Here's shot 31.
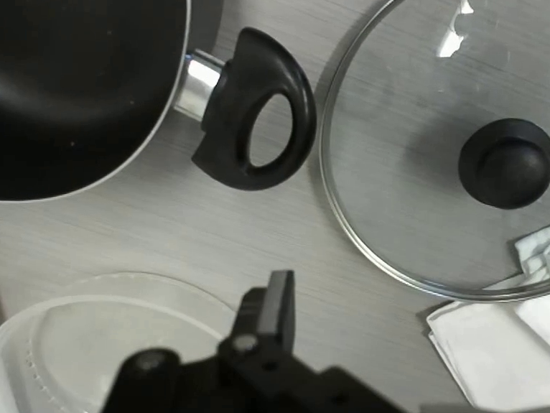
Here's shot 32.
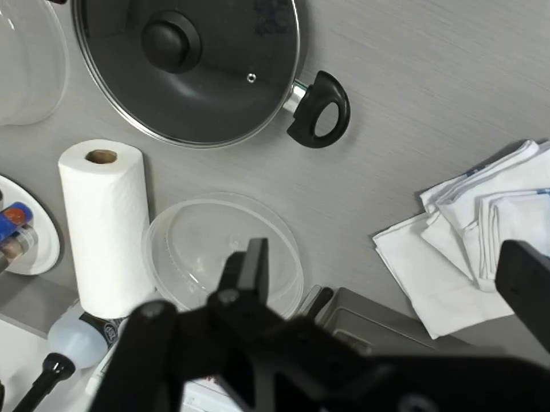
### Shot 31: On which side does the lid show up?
left

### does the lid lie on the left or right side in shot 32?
left

